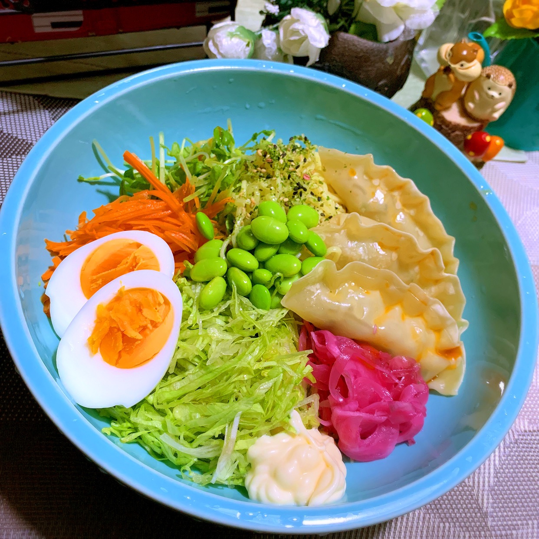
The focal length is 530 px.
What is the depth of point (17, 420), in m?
0.195
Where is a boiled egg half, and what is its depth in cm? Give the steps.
Pixel: (120, 340)
Opposite edges: (76, 402), (168, 276)
Span in the image = sqrt((168 - 76)**2 + (402 - 276)**2) = 156 px
Physical span ~ 5.4 cm
Depth = focal length * physical span / span in the image = 530 * 5.4 / 156 = 18.3 cm
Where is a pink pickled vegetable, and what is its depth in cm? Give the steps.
Pixel: (365, 394)
Opposite edges: (304, 323), (410, 444)
Span in the image = sqrt((410 - 304)**2 + (444 - 323)**2) = 161 px
Physical span ~ 5.8 cm
Depth = focal length * physical span / span in the image = 530 * 5.8 / 161 = 19.1 cm
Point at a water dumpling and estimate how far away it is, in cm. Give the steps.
Pixel: (383, 316)
Opposite edges: (302, 277), (464, 358)
Span in the image = sqrt((464 - 302)**2 + (358 - 277)**2) = 181 px
Physical span ~ 7.1 cm
Depth = focal length * physical span / span in the image = 530 * 7.1 / 181 = 20.8 cm
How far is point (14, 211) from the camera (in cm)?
19.1
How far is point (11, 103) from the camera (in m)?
0.281
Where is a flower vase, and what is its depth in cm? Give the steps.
Pixel: (369, 62)
Opposite edges: (320, 54), (409, 68)
Span in the image = sqrt((409 - 320)**2 + (68 - 54)**2) = 90 px
Physical span ~ 4.7 cm
Depth = focal length * physical span / span in the image = 530 * 4.7 / 90 = 27.7 cm
